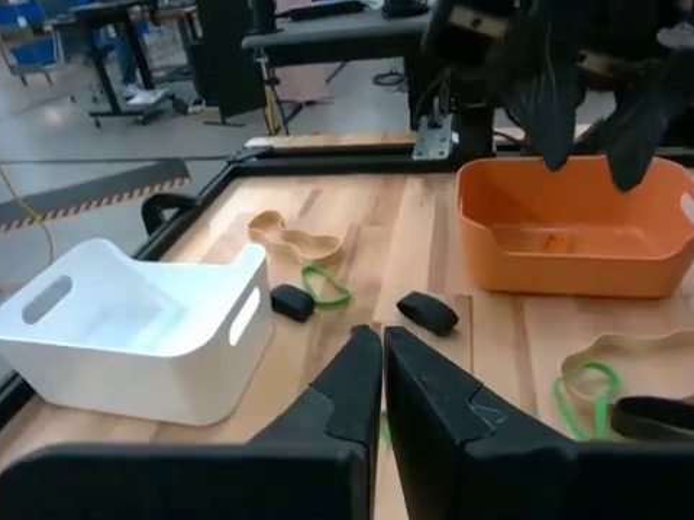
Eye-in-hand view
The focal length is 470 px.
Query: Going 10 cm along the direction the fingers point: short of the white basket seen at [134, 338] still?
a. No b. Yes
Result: b
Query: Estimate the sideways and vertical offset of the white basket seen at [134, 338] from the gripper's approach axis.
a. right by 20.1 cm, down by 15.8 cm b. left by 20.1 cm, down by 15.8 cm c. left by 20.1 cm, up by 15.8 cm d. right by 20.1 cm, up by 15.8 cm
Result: b
